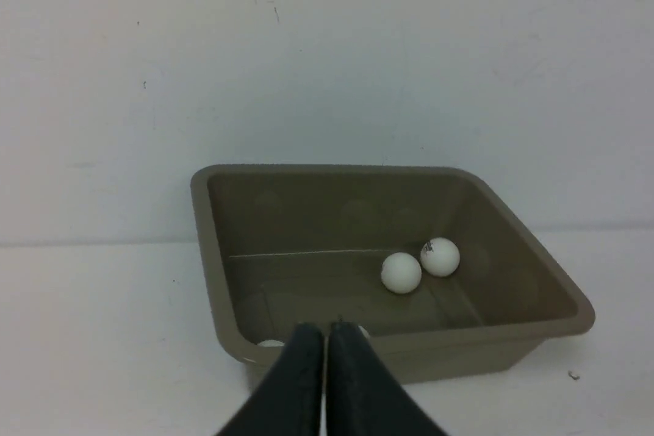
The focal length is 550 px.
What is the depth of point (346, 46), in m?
0.47
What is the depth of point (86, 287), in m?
0.49
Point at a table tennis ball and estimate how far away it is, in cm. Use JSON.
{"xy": [401, 269], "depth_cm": 54.8}
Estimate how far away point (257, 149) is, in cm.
51.1
